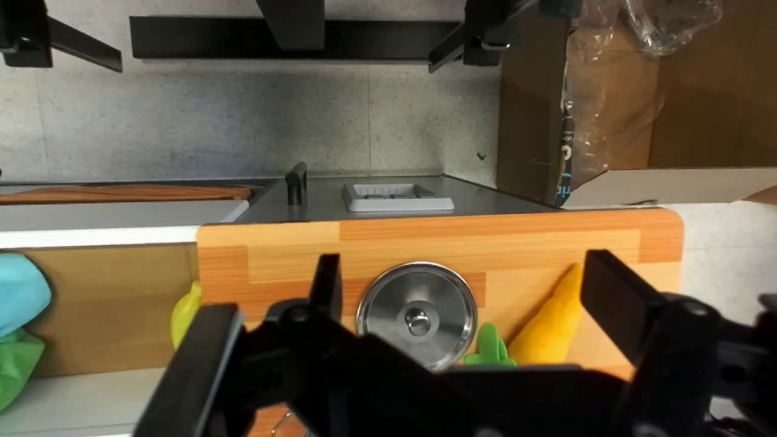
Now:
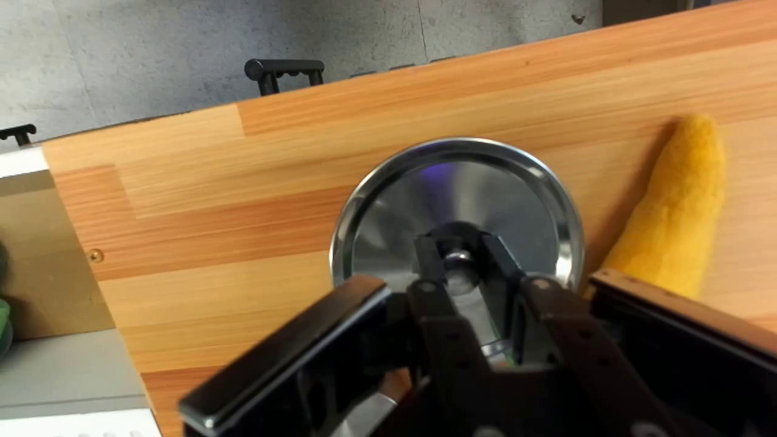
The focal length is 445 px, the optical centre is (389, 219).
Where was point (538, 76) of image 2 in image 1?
[503, 231]
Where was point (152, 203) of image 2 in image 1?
[264, 274]
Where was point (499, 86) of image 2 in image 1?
[484, 233]
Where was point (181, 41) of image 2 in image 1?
[157, 113]
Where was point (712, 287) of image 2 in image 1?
[577, 351]
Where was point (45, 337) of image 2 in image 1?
[56, 376]
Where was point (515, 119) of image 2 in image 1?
[489, 251]
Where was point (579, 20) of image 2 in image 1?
[481, 157]
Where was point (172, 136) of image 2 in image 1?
[291, 234]
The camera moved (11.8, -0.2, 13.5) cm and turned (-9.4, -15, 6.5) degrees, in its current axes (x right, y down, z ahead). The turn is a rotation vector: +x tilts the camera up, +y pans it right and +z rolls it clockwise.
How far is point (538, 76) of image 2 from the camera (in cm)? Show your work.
Same point in image 1: (503, 231)
Lens distortion: small
Without the rotation = (503, 231) rotated by (9.4, 15, -6.5) degrees = (638, 133)
Disparity in x = 638 − 538 = 100 px
Pixels from centre = 638 − 389 = 249 px
Depth = (focal length × move right − pixels from centre × move ahead) ÷ disparity = (445 × 11.8 − 249 × 13.5) ÷ 100 = (5251 − 3361.5) ÷ 100 = 1889.5 ÷ 100 = 18.9 cm
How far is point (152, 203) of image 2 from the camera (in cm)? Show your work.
Same point in image 1: (264, 274)
Lens distortion: small
Without the rotation = (264, 274) rotated by (9.4, 15, -6.5) degrees = (387, 207)
Disparity in x = 387 − 152 = 235 px
Pixels from centre = 387 − 389 = -2 px
Depth = (focal length × move right − pixels from centre × move ahead) ÷ disparity = (445 × 11.8 − (-2) × 13.5) ÷ 235 = (5251 − (-27)) ÷ 235 = 5278 ÷ 235 = 22.5 cm
